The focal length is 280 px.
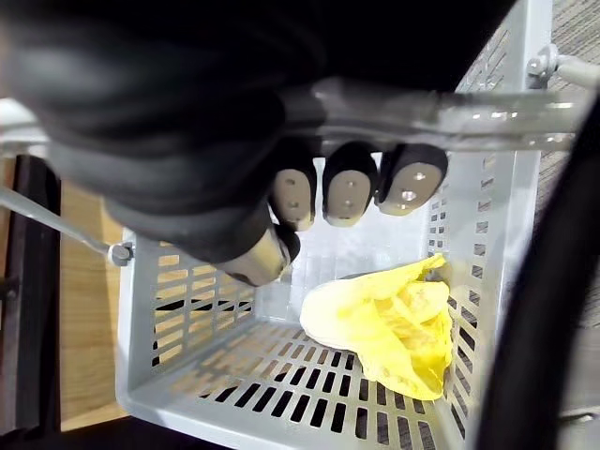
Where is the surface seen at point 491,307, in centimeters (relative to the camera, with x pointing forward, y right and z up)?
(15.8, 11.1, -4.0)

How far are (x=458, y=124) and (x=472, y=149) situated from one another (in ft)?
0.04

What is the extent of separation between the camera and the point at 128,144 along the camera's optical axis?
4.8 centimetres

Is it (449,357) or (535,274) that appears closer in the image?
(535,274)

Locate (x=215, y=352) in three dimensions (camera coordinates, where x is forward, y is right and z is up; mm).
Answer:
(288, -78, -118)

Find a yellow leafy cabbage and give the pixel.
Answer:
[390, 324]

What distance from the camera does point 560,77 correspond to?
12.8cm

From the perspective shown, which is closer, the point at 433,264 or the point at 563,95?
the point at 563,95

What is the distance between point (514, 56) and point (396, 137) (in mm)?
135

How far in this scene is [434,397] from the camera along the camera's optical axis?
0.23m

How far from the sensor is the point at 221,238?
0.07 m

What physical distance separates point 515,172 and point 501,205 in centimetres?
1.8

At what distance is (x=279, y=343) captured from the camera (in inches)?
12.37

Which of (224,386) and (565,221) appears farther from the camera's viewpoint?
(224,386)

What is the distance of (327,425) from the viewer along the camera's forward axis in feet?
0.69

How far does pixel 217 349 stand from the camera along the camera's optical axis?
0.29 m

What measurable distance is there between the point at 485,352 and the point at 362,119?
0.17m

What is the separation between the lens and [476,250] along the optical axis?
0.19 meters
